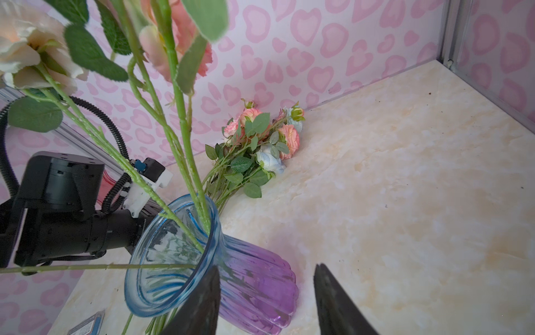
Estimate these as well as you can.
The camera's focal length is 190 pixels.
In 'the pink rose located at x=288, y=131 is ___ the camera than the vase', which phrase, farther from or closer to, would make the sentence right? farther from
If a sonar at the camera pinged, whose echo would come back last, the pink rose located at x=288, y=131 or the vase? the pink rose
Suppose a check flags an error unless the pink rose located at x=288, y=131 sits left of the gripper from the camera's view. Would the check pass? no
